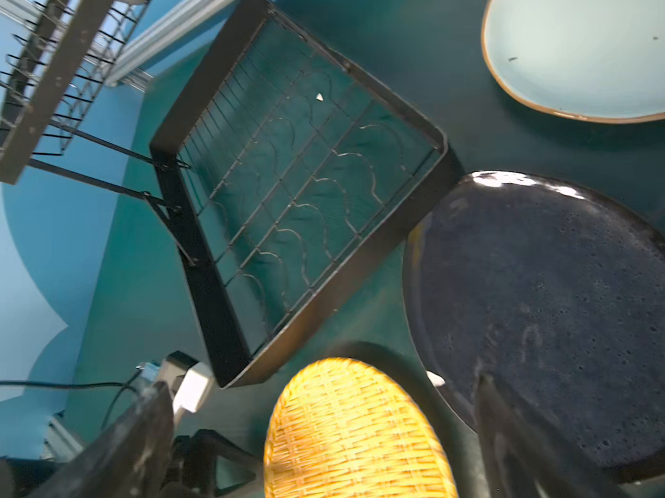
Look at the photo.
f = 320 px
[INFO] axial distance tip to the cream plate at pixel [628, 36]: 198 millimeters
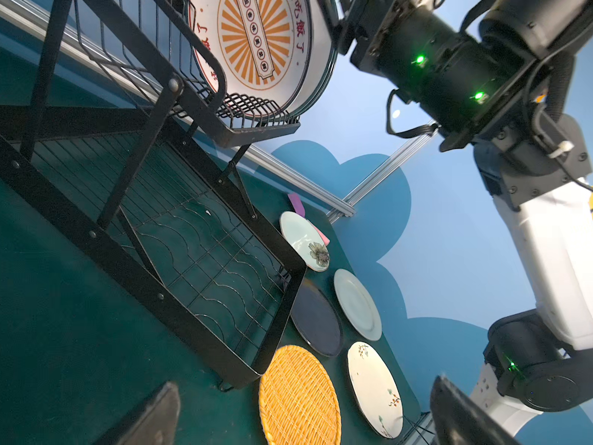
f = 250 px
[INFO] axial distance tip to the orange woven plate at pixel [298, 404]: 198 millimeters
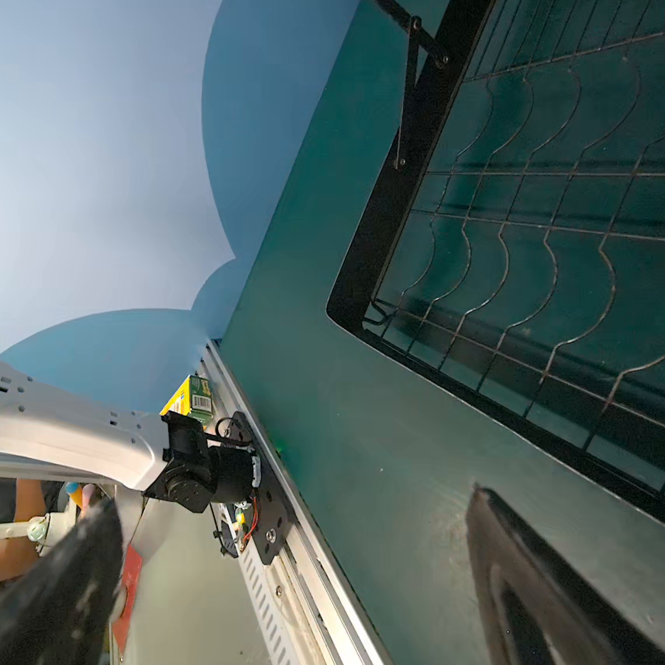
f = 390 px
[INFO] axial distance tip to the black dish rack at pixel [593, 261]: 183 millimeters
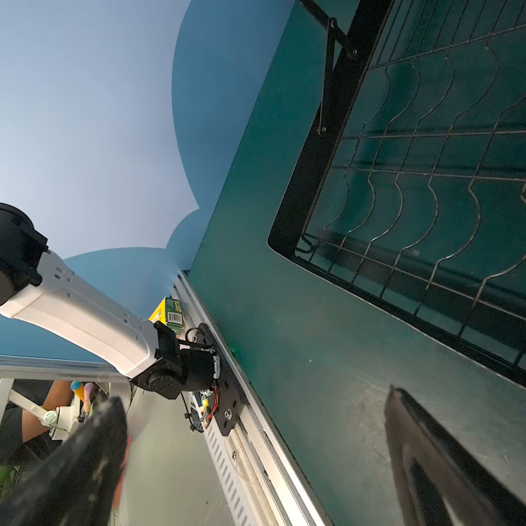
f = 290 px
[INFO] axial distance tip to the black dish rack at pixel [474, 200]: 186 millimeters
